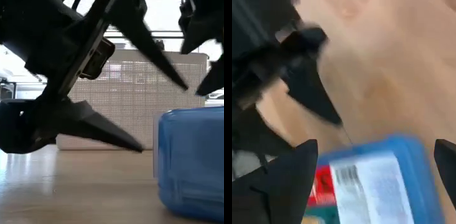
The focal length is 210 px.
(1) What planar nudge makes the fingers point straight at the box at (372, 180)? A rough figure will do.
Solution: 0cm to the left and 6cm down.
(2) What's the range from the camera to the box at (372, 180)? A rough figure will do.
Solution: Approx. 17cm.
